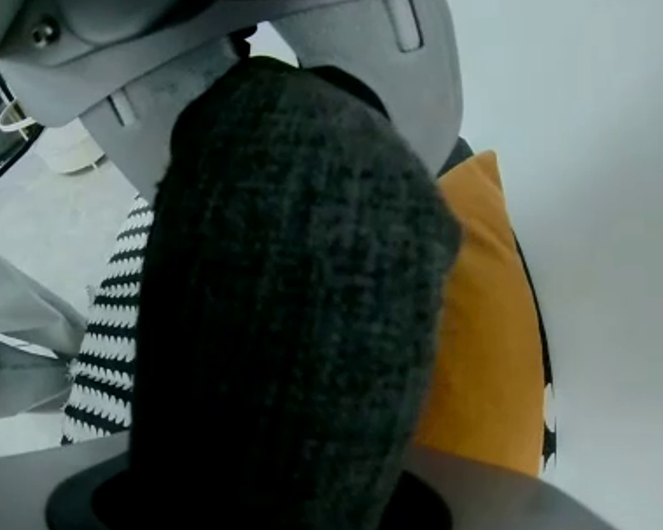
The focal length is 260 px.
Tell me the distance from the viewpoint to the point at (x=231, y=212).
Options: 11.4 centimetres | 7.7 centimetres
Answer: 7.7 centimetres
Based on this photo, what's the distance between the point at (x=125, y=348) and the point at (x=231, y=212)?
Options: 19.9 centimetres | 30.3 centimetres | 46.2 centimetres
Answer: 46.2 centimetres
In this image, which is closer: the point at (x=287, y=177) or the point at (x=125, y=348)?
Options: the point at (x=287, y=177) | the point at (x=125, y=348)
Answer: the point at (x=287, y=177)
From the camera, how far is the point at (x=361, y=163)?
Options: 8.8 centimetres | 18.0 centimetres
Answer: 8.8 centimetres
Would you say the point at (x=322, y=235) sits under 20 centimetres away from the camera?
Options: Yes | No
Answer: Yes
